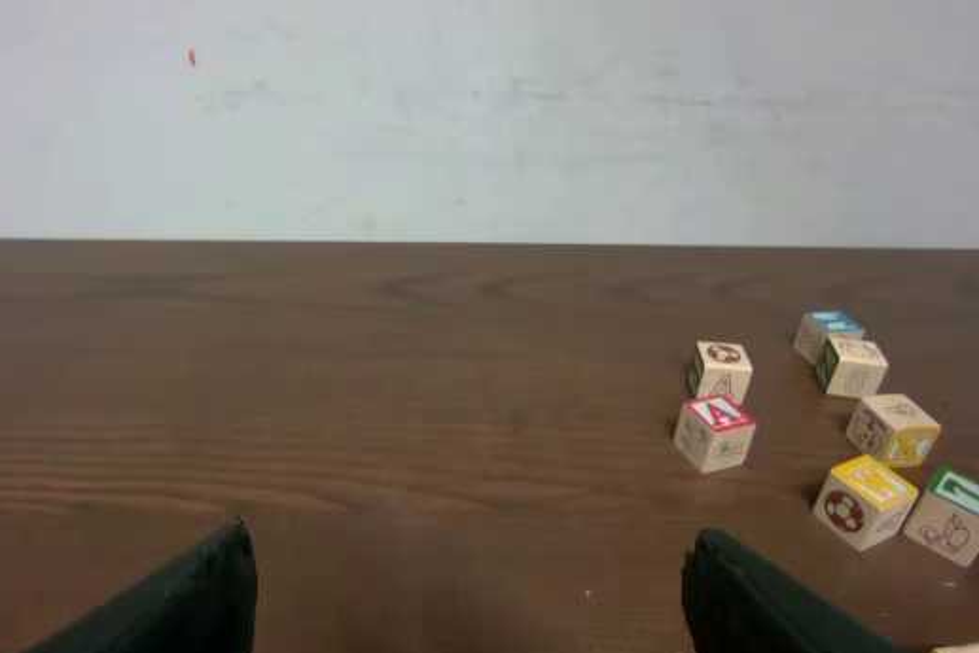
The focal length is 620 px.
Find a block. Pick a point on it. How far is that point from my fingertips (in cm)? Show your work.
Where the fingertips would meet: pixel (465, 559), depth ≈ 9.5 cm
Block: pixel (866, 500), depth ≈ 29.2 cm
Ahead = object depth − fingertip depth = 29.2 − 9.5 = 19.7 cm
Right of the fingertips ≈ 19.0 cm
Down from the fingertips ≈ 4.2 cm
Total distance = √(ahead² + right² + down²) = √(19.7² + 19.0² + 4.2²) = 27.7 cm
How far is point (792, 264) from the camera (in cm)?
58.0
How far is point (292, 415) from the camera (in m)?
0.378
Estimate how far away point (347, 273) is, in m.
0.544
